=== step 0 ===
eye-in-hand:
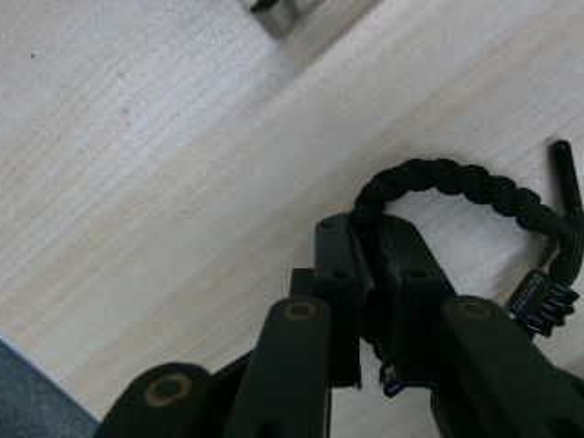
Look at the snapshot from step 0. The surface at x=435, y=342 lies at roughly 7 centimeters from the camera.
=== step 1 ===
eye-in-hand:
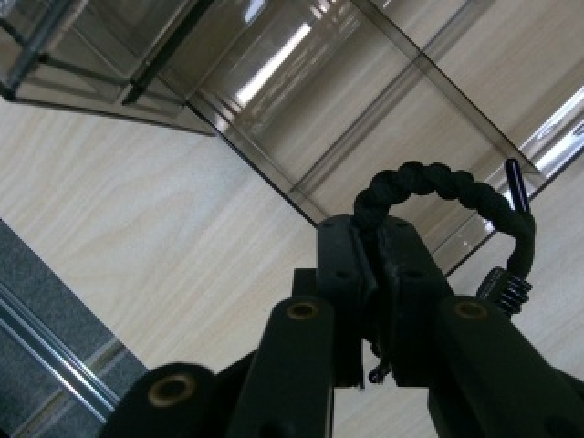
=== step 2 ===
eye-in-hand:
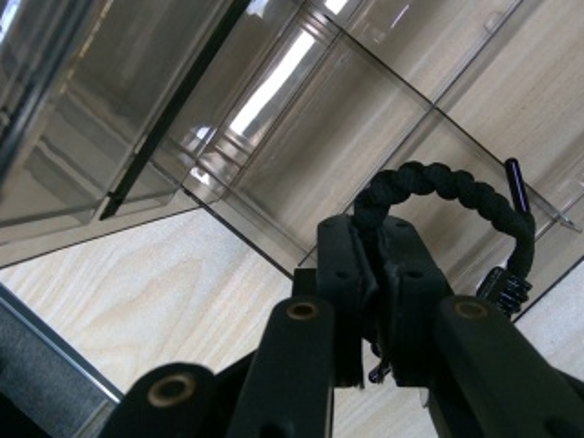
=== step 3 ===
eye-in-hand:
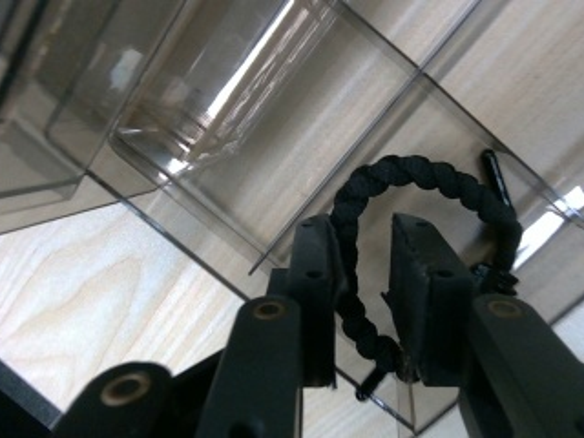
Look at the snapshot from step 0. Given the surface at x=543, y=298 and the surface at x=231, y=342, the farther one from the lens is the surface at x=231, y=342.
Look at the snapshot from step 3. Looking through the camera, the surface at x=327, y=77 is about 12 centimeters away.
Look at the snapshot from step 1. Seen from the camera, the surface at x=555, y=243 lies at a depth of 16 centimeters.
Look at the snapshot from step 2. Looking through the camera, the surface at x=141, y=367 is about 20 centimeters away.
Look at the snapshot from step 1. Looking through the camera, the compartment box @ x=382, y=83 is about 17 centimeters away.
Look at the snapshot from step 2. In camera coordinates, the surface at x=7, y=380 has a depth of 114 centimeters.
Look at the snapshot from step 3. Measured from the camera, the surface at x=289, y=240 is 14 centimeters away.
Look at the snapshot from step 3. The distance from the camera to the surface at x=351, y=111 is 12 centimeters.
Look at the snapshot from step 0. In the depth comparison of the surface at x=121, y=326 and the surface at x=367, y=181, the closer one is the surface at x=367, y=181.
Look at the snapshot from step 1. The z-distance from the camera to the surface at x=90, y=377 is 103 centimeters.
